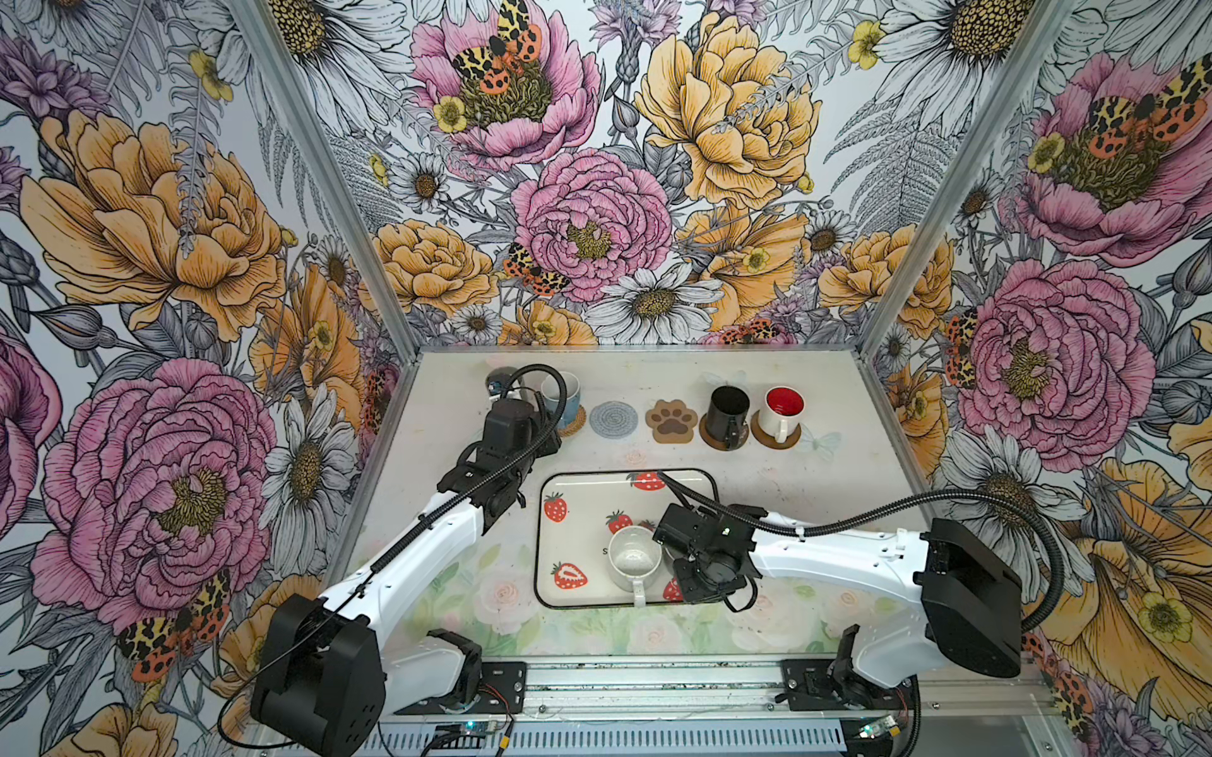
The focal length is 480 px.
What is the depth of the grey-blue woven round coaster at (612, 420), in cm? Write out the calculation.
Real span ≈ 11.4 cm
Endpoints: (588, 420), (637, 420)
Span in pixels = 637 − 588 = 49 px
Distance = focal length × real span ÷ span in pixels = 480 × 11.4 ÷ 49 = 111.7 cm
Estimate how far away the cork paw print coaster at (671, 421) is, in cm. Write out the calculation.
Real span ≈ 12.0 cm
Endpoints: (645, 421), (697, 421)
Span in pixels = 697 − 645 = 52 px
Distance = focal length × real span ÷ span in pixels = 480 × 12.0 ÷ 52 = 110.8 cm
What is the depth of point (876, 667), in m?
0.606
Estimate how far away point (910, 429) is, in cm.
111.6
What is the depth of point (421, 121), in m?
0.873
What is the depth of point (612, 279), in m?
1.125
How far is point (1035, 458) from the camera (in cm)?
78.0
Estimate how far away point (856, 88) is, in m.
0.835
